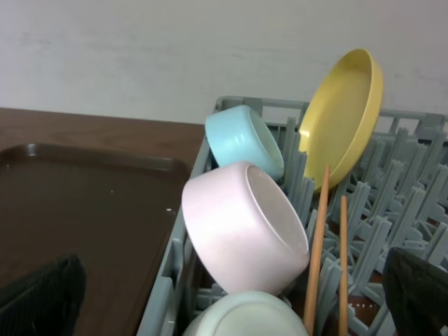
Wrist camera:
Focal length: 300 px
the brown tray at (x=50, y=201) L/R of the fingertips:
left
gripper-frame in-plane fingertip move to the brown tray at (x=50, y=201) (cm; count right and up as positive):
-22.4, -12.5
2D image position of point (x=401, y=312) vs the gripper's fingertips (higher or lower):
lower
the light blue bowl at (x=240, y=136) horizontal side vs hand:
right
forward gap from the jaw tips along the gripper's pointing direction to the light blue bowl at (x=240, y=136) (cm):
23.4
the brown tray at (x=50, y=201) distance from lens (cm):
37.8
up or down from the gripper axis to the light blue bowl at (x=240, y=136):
down
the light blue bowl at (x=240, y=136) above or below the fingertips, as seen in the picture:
above
